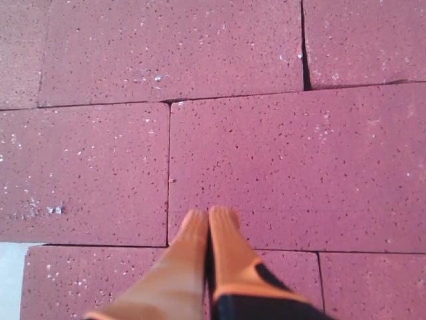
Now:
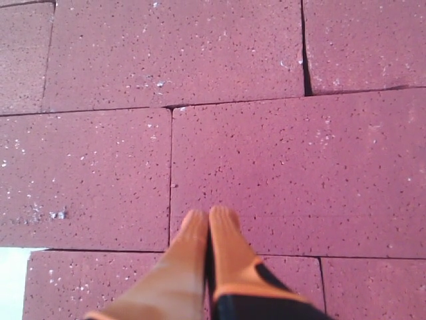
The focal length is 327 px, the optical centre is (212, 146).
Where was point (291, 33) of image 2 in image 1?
[290, 26]
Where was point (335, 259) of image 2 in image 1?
[333, 253]
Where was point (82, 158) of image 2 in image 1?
[79, 153]
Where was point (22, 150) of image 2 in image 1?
[19, 145]
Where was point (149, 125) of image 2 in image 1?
[147, 120]
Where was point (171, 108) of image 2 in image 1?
[169, 102]
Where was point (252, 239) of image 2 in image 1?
[250, 234]
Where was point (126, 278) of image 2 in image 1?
[124, 273]
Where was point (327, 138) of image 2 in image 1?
[325, 133]
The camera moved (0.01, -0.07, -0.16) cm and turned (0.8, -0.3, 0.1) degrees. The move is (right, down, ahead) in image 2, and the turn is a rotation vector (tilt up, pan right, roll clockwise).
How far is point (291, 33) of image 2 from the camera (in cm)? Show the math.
In image 1: (290, 26)
Lens distortion: small
With the camera's turn undone = (290, 26) rotated by (-0.8, 0.3, -0.1) degrees = (291, 31)
Disparity in y = 31 - 33 = -2 px, too small to triangulate
Depth by eye ≈ 27.5 cm
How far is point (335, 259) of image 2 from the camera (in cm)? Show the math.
In image 1: (333, 253)
Lens distortion: small
With the camera's turn undone = (333, 253) rotated by (-0.8, 0.3, -0.1) degrees = (336, 258)
Disparity in x = 336 - 335 = 1 px, too small to triangulate
Depth by eye ≈ 23.2 cm
